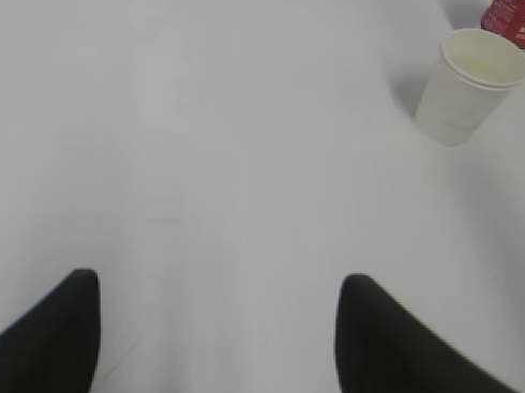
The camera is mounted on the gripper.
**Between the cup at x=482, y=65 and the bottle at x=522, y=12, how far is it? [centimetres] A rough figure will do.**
12 centimetres

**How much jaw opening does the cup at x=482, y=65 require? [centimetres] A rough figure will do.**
6 centimetres

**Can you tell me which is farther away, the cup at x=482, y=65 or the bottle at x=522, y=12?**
the bottle

